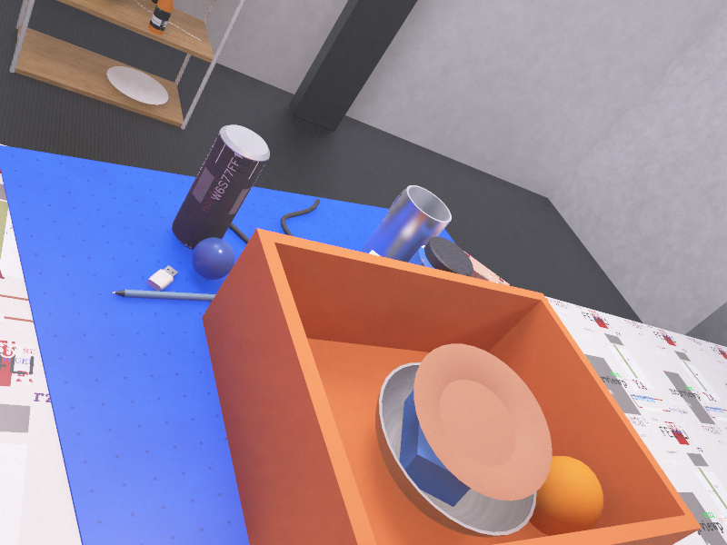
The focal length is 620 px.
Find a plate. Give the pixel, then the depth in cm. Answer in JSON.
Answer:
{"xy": [483, 421], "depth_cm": 58.2}

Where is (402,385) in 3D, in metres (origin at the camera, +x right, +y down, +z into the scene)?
(0.040, 0.116, 0.633)

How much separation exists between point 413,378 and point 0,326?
37.7 cm

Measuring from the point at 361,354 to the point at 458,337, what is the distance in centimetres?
13.9

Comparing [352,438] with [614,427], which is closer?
[352,438]

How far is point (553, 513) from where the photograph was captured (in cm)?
59.2

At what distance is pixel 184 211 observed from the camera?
2.081 feet

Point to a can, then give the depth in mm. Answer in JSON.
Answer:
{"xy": [221, 185], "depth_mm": 603}

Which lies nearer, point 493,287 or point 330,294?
point 330,294

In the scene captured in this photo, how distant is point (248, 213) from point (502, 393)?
0.370 meters

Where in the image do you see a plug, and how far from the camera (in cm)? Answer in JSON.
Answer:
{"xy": [162, 278], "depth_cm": 58.9}

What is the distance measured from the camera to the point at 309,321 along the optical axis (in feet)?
2.065

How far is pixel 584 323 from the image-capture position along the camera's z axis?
1096mm

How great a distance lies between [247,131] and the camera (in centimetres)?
61.5

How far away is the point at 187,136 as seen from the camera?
231.9 cm

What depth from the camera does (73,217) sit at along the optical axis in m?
0.593

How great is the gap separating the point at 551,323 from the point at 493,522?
0.258 m

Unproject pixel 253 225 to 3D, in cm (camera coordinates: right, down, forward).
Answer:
(-13.3, -5.6, 74.6)

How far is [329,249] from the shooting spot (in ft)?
1.872

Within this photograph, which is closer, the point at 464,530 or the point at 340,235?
the point at 464,530
